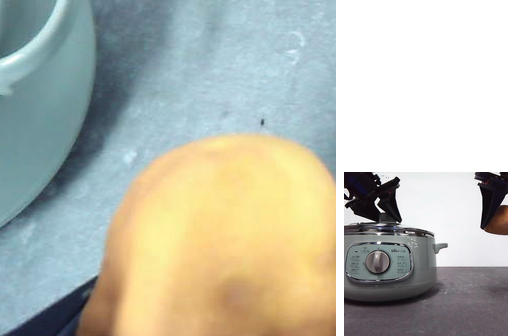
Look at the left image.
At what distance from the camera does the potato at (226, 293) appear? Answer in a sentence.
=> The potato at (226, 293) sits about 76 millimeters away.
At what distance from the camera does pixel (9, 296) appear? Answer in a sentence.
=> Pixel (9, 296) sits about 306 millimeters away.
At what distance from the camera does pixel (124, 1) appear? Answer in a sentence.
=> Pixel (124, 1) sits about 331 millimeters away.
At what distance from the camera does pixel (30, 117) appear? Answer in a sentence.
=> Pixel (30, 117) sits about 243 millimeters away.
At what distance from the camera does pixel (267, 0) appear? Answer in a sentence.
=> Pixel (267, 0) sits about 305 millimeters away.
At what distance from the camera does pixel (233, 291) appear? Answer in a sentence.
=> Pixel (233, 291) sits about 76 millimeters away.
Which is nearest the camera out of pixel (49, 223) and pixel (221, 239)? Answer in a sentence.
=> The nearer one is pixel (221, 239).
